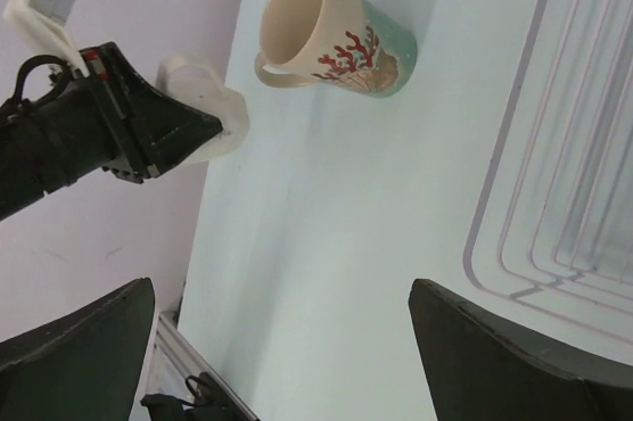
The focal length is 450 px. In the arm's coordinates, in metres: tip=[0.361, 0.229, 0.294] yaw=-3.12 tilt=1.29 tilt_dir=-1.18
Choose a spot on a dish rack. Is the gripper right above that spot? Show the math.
Dish rack: at (559, 213)
Going straight down, the gripper lands at: (588, 308)
Offset right in the picture ≈ -0.008 m
Offset up in the picture ≈ 0.071 m
Picture right, in the arm's axes = (cos(yaw), sin(yaw)) = (cos(-3.12), sin(-3.12)) = (-1.000, -0.022)
Picture up, in the arm's axes = (-sin(yaw), cos(yaw)) = (0.022, -1.000)
Move = offset right × picture right + offset up × picture up = -0.008 × (-1.000, -0.022) + 0.071 × (0.022, -1.000) = (0.010, -0.071) m
New position = tip + move = (0.361, 0.229) + (0.010, -0.071) = (0.371, 0.158) m
Distance to move = √(0.010² + (-0.071)²) = 0.072 m
Lined up (within 0.02 m)? 0.072 ≥ 0.02, so no
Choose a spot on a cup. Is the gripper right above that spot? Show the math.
Cup: at (323, 34)
Going straight down, the gripper lands at: (588, 308)
Offset right in the picture ≈ -0.114 m
Offset up in the picture ≈ 0.226 m
Picture right, in the arm's axes = (cos(yaw), sin(yaw)) = (cos(-3.12), sin(-3.12)) = (-1.000, -0.022)
Picture up, in the arm's axes = (-sin(yaw), cos(yaw)) = (0.022, -1.000)
Move = offset right × picture right + offset up × picture up = -0.114 × (-1.000, -0.022) + 0.226 × (0.022, -1.000) = (0.119, -0.223) m
New position = tip + move = (0.361, 0.229) + (0.119, -0.223) = (0.480, 0.006) m
Distance to move = √(0.119² + (-0.223)²) = 0.253 m
Lined up (within 0.02 m)? 0.253 ≥ 0.02, so no
